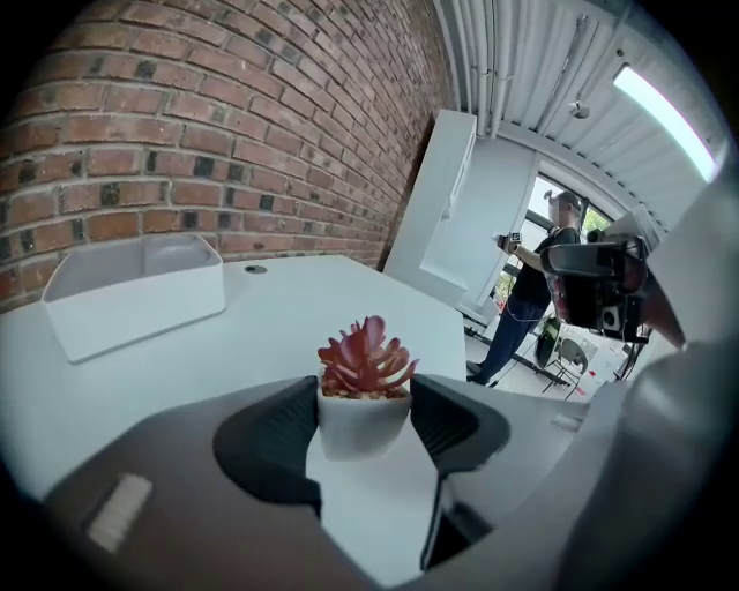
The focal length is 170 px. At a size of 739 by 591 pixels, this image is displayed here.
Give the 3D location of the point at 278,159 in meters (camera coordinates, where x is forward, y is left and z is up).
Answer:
(0.370, 0.228, 0.358)

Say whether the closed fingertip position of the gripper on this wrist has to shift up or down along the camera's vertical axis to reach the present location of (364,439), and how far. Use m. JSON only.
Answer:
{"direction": "down", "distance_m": 0.028}

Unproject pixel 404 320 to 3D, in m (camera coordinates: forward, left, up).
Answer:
(0.422, -0.100, -0.067)

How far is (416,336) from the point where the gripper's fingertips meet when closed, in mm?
285

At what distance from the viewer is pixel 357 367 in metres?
0.087

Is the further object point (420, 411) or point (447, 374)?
point (447, 374)

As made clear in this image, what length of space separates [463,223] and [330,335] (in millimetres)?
2354

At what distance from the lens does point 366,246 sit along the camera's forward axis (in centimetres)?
103.6

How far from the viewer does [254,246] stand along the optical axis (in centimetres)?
44.4

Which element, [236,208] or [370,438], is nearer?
[370,438]

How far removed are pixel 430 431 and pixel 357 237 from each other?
909mm

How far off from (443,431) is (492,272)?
253.4 cm

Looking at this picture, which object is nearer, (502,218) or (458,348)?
(458,348)

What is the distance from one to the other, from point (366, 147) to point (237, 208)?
578mm

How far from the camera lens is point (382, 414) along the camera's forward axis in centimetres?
8.0

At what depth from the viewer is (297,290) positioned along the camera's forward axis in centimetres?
38.8

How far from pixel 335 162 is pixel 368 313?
0.543 m

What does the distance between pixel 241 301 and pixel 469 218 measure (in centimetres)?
246.9

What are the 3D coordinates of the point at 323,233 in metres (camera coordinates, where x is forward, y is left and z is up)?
(0.673, 0.163, 0.242)

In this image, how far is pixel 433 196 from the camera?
1012 millimetres

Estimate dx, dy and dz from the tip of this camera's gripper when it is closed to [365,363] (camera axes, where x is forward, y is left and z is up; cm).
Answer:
(-2.3, 0.7, 1.7)

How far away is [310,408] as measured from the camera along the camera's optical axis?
0.263 ft

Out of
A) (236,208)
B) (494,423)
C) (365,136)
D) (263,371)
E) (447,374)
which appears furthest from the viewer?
(365,136)

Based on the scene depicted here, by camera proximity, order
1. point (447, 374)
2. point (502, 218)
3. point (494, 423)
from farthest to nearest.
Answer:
point (502, 218) > point (447, 374) > point (494, 423)

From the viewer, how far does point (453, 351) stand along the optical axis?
35.7 cm

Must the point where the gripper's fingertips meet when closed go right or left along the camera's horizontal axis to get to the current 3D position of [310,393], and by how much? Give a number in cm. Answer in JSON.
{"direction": "left", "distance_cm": 3.6}

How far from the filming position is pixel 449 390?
67mm
